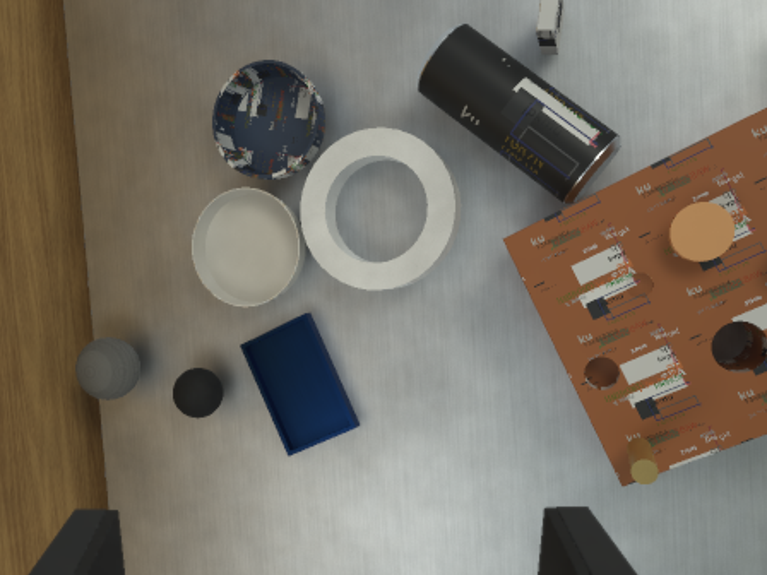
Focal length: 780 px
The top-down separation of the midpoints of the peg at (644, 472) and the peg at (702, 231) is 131 mm.
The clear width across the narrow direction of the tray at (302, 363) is 55 mm.
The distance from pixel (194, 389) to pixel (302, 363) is 85 mm.
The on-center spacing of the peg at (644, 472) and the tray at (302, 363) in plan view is 244 mm.
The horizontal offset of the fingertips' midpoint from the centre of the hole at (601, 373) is 54 mm.
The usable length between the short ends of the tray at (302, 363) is 89 mm.
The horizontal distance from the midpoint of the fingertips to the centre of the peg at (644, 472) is 90 mm.
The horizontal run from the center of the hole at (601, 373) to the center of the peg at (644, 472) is 50 mm.
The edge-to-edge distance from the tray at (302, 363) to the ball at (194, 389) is 27 mm.
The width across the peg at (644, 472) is 14 mm.
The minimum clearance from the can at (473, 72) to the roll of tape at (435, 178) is 24 mm.
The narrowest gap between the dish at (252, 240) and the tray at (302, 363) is 20 mm.
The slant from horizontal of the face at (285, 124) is 0 deg.
